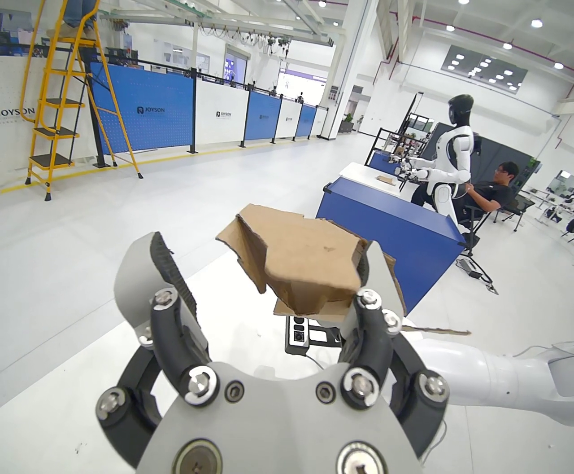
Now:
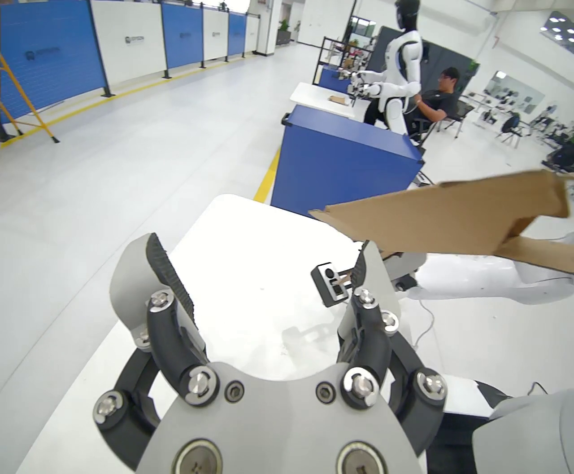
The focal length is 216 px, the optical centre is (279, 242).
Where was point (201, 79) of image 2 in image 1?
[269, 151]
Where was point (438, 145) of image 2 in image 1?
[494, 236]
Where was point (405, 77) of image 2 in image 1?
[455, 166]
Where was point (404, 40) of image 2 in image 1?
[455, 133]
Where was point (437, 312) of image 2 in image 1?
[478, 428]
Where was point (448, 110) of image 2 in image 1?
[503, 201]
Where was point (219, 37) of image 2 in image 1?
[290, 121]
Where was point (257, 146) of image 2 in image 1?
[303, 209]
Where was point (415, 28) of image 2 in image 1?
[467, 123]
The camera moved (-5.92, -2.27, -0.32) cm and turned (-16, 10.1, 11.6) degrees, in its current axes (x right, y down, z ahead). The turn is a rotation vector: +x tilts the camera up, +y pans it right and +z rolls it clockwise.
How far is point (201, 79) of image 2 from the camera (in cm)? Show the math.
Same point in image 1: (269, 151)
Lens distortion: too large to triangulate
Estimated depth ≈ 389.2 cm
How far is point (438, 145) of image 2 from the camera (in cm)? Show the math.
Same point in image 1: (494, 236)
Lens distortion: too large to triangulate
Estimated depth ≈ 388.6 cm
